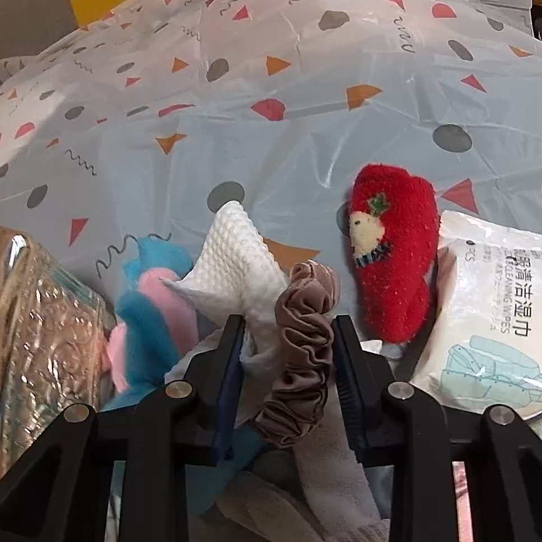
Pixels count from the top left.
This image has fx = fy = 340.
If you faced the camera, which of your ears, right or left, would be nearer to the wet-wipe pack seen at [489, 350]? left
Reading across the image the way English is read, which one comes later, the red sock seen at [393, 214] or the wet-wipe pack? the wet-wipe pack
